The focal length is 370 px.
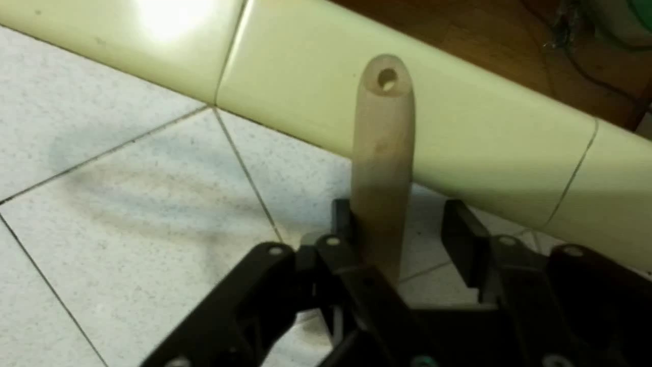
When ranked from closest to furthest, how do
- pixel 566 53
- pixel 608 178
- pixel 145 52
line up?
1. pixel 145 52
2. pixel 608 178
3. pixel 566 53

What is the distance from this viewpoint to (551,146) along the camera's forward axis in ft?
0.526

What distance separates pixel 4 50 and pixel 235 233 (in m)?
0.116

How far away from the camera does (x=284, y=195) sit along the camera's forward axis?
16.7cm

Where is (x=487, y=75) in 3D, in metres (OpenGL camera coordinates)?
(0.066, 0.046, -0.155)

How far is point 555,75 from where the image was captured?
1002mm

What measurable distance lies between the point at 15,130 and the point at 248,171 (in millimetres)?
97

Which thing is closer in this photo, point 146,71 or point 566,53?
point 146,71

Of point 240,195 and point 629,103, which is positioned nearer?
point 240,195

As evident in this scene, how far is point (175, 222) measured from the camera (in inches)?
6.64

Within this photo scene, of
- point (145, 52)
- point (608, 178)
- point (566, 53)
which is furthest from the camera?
point (566, 53)

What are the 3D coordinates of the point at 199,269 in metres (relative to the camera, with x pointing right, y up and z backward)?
(-0.060, -0.040, -0.175)

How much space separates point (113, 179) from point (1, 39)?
6.6 centimetres

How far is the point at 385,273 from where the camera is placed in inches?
6.40

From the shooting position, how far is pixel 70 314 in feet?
0.591

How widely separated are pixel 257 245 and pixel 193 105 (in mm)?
71

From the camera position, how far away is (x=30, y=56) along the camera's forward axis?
0.486ft

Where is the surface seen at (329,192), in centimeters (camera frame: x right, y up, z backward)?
(0.0, -0.3, -16.7)

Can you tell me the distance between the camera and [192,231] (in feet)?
0.557

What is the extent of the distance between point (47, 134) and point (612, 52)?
124.6cm

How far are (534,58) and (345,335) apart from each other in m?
1.105

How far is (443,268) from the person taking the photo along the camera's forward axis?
17.8cm
